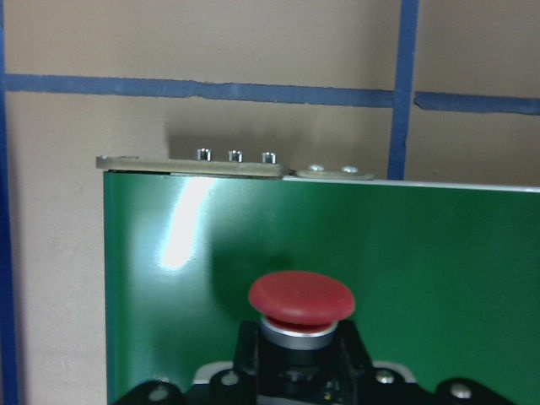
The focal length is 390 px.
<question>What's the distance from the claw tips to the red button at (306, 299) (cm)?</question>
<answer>2.6cm</answer>
